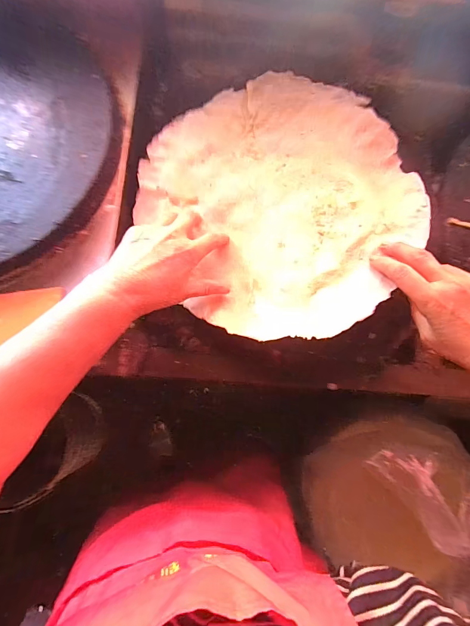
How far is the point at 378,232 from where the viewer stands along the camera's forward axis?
1.297 ft

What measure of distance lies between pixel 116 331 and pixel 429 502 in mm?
455

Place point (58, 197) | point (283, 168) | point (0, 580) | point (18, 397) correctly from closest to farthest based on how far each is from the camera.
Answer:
point (18, 397) < point (58, 197) < point (283, 168) < point (0, 580)

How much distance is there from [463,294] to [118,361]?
0.401 m

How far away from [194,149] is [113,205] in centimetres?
13.2

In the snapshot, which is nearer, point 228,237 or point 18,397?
point 18,397

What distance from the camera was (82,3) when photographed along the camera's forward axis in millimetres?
465

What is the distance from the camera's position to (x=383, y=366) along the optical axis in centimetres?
47.9

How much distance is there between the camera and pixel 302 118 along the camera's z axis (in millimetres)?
452

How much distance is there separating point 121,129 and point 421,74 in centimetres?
50.2

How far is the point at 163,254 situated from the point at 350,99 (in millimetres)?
332

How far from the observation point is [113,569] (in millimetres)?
365

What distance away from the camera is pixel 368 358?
0.480 m

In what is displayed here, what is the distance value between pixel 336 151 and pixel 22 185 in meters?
0.385

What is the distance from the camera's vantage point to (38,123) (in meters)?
0.415

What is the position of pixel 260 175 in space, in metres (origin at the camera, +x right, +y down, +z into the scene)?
(0.033, -0.177, 0.433)

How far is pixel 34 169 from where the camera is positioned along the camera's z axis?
40.0cm

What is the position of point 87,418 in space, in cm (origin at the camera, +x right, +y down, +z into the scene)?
(-45.7, 32.6, 104.4)

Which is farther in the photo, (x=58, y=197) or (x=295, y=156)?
(x=295, y=156)

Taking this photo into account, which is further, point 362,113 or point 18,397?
point 362,113

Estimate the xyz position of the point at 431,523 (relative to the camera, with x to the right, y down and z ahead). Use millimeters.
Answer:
(261, 279, 447)

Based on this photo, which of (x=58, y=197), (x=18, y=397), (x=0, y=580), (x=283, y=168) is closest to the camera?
(x=18, y=397)

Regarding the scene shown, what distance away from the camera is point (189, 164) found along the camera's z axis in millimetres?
442
